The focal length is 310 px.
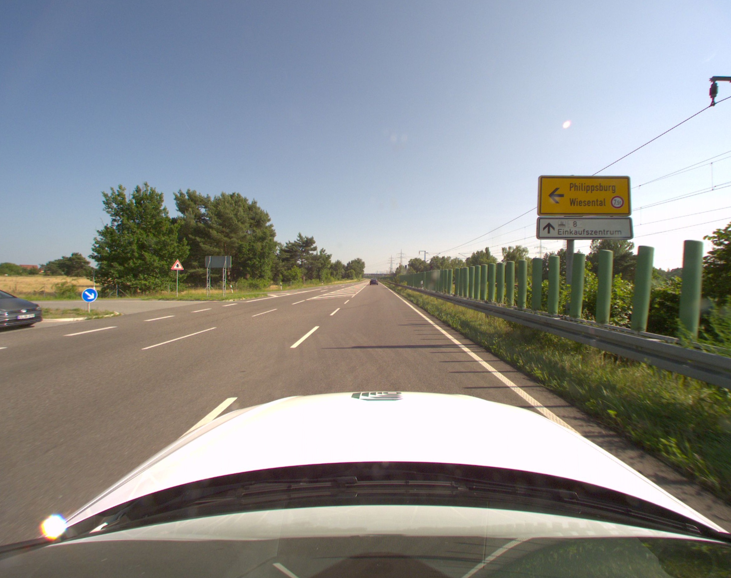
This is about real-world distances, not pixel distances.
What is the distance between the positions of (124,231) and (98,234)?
2.04 m

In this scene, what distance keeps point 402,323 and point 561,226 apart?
542 cm

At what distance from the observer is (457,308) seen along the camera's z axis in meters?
12.9

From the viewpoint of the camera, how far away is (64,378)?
16.6 ft

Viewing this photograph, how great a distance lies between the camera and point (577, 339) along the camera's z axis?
16.3ft

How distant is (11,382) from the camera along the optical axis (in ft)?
16.2

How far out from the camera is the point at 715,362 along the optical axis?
2918 millimetres

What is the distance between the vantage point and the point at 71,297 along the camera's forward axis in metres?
26.5

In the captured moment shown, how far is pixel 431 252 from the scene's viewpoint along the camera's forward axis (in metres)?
74.6

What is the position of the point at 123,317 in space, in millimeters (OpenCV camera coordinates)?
(-10412, 1214, 13492)

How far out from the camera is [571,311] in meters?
5.62

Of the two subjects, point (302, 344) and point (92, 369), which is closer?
point (92, 369)

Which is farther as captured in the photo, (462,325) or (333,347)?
(462,325)

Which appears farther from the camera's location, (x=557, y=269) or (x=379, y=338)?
(x=379, y=338)

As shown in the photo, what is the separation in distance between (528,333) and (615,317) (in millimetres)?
1653

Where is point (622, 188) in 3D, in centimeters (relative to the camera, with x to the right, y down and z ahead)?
(578, -222, 665)

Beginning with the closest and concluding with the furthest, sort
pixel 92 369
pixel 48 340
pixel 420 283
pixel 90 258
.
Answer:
1. pixel 92 369
2. pixel 48 340
3. pixel 420 283
4. pixel 90 258

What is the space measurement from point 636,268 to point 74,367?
9.49 m

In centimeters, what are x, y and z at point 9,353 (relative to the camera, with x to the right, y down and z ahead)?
(-796, 141, 709)

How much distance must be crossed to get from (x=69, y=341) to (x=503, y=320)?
459 inches

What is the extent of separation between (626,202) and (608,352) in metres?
4.11

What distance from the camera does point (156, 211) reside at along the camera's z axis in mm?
31031

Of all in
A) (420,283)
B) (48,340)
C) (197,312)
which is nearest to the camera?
(48,340)
